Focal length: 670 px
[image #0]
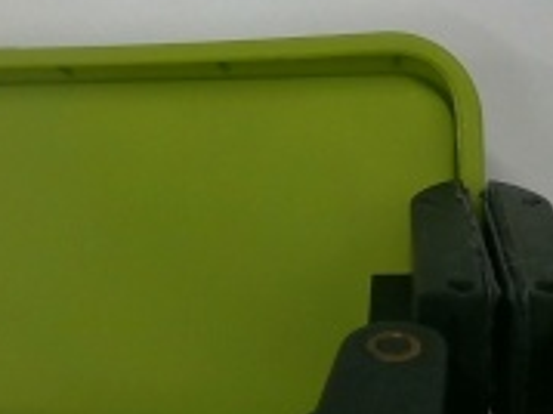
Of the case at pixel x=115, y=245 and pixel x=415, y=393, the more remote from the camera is the case at pixel x=115, y=245.
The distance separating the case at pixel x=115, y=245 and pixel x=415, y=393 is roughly 9.5 cm.
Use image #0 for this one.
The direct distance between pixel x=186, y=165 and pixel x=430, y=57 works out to 5.5 cm.
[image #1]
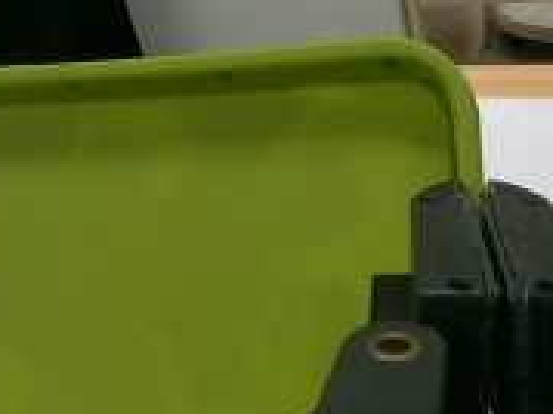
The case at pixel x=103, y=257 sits 13.7 cm from the camera.
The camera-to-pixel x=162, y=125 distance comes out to 13.5 cm.
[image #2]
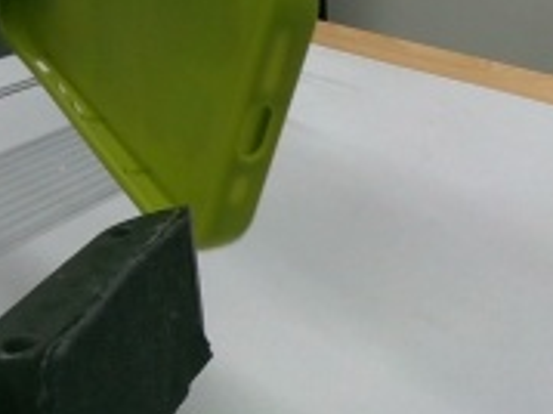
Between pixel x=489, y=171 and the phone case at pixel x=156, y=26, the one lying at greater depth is pixel x=489, y=171.
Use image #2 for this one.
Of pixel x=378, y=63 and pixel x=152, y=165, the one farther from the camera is pixel x=378, y=63.
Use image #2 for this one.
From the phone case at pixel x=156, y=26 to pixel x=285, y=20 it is 5.5 cm.
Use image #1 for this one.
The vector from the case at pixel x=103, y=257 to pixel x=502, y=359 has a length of 8.5 cm.
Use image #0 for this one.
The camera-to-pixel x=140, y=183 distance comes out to 14.7 cm.
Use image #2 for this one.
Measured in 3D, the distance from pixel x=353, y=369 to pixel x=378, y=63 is 30.8 cm.
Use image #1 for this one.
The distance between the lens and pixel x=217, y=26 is 173.9 cm.
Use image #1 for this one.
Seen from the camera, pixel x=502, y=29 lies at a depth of 197.9 cm.
